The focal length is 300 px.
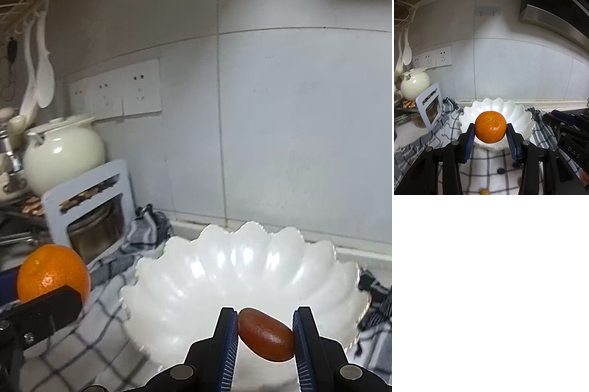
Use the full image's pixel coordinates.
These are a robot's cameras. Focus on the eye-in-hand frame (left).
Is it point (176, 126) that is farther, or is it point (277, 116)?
point (176, 126)

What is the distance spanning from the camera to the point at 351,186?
0.368 meters

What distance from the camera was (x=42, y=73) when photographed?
0.466 metres

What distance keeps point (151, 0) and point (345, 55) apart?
1.074 feet

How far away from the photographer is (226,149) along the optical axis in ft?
1.484

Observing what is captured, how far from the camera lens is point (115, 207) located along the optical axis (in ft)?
1.782

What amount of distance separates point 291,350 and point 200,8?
1.490 ft

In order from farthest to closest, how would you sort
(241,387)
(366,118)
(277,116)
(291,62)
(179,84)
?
(179,84)
(277,116)
(291,62)
(366,118)
(241,387)

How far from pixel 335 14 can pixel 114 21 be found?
38.3 cm

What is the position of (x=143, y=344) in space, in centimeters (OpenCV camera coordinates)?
(-5.8, 14.3, 26.5)

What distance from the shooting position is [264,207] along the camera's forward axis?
45.3 cm

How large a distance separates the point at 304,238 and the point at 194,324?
21.5 cm

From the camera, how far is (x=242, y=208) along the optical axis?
0.473 metres

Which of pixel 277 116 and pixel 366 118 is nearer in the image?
pixel 366 118

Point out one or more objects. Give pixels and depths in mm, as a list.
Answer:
- small red oblong fruit [266,334]: 107 mm
- bowl [213,275]: 418 mm

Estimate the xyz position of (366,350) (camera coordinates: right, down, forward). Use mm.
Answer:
(186, 173, 261)

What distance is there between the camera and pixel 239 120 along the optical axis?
424mm

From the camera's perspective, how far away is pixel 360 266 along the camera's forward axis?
1.244ft
